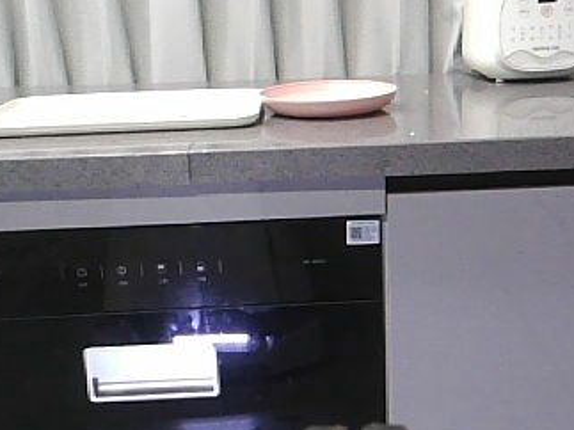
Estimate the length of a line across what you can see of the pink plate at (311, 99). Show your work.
Real size ≈ 18.1 cm
Opposite edges: (263, 99), (391, 99)
Size in the image = 391 - 263 = 128 px
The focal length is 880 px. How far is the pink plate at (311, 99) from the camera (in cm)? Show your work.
Depth = focal length * real size / size in the image = 880 * 18.1 / 128 = 124.4 cm
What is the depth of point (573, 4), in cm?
136.7
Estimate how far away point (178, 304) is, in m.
1.07
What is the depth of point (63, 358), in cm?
109.6
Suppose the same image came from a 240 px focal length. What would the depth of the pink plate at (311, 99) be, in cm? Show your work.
Depth = focal length * real size / size in the image = 240 * 18.1 / 128 = 33.9 cm
